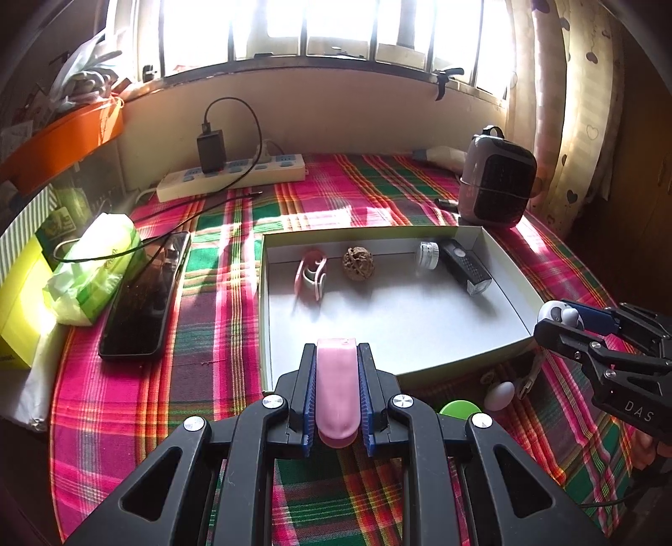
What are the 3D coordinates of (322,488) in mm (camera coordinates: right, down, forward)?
(-8, 118, 117)

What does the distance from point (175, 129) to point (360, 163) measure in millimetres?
377

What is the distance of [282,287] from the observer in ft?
0.727

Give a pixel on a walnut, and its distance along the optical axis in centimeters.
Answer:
[358, 262], 21.7 centimeters

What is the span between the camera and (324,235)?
232mm

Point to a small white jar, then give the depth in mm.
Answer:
(427, 255), 233 mm

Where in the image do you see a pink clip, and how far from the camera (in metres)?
(311,273), 0.219 metres

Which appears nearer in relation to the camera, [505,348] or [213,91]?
[505,348]

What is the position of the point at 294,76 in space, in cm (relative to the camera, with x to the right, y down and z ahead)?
(-7.8, -39.0, 36.2)

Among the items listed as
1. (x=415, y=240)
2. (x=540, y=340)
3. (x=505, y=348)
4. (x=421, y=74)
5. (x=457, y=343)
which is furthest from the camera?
(x=421, y=74)

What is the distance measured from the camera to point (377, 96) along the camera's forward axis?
1.389 feet

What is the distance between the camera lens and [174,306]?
20.1cm

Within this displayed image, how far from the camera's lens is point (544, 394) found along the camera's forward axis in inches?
6.07

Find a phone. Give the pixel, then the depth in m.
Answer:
(145, 298), 0.193 m

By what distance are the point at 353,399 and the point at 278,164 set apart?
0.386 metres

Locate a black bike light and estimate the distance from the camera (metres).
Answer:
[466,269], 0.224 metres

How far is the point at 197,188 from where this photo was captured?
348 millimetres

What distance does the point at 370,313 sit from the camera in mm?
208

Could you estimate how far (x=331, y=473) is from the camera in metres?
0.124

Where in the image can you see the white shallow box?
(510, 290)

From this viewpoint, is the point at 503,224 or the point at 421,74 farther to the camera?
the point at 421,74

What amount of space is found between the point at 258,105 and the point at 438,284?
0.443 meters

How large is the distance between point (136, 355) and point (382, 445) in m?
0.192
